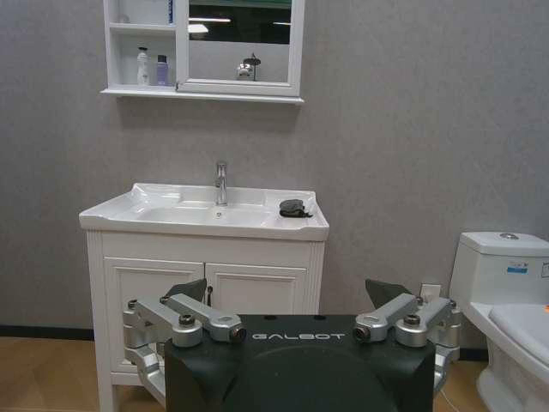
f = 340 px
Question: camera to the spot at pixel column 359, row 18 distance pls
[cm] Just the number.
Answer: 125

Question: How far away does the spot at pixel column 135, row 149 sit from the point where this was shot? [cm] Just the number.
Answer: 140

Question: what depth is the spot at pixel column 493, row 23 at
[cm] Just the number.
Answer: 124

